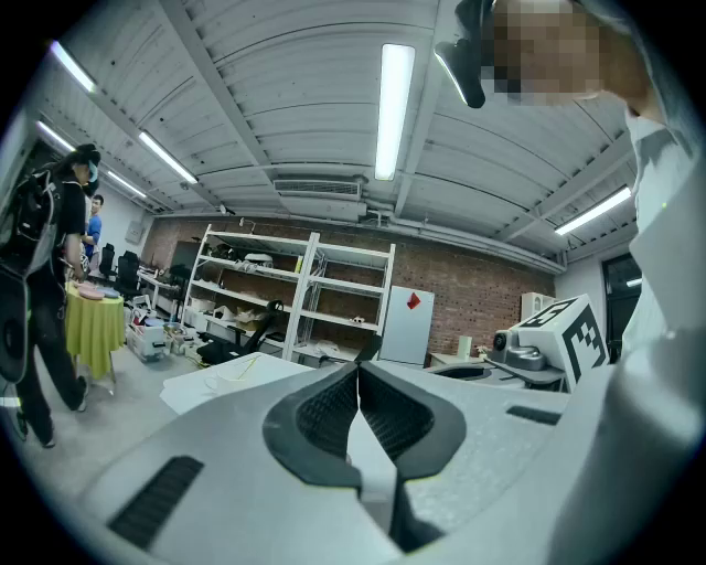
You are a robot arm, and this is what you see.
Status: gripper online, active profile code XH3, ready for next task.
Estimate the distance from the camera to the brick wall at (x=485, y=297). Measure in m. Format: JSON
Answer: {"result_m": 2.4}
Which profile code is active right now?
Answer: Profile code XH3.
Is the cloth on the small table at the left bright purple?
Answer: No, the cloth is yellow-green.
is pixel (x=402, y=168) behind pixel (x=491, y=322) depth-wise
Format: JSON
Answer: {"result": false}
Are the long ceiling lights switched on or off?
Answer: The long ceiling lights are switched on.
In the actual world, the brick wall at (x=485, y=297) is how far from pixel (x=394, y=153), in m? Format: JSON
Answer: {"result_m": 2.7}
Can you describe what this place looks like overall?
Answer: It looks like an indoor workshop or lab with a white beamed ceiling, long lights and a brick wall at the back. White metal shelves hold assorted items, and there are chairs, desks and a small table with a yellow-green cloth. A few people are around, and gripper jaws fill the foreground.
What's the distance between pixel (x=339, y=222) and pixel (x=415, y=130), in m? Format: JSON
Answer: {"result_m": 1.8}
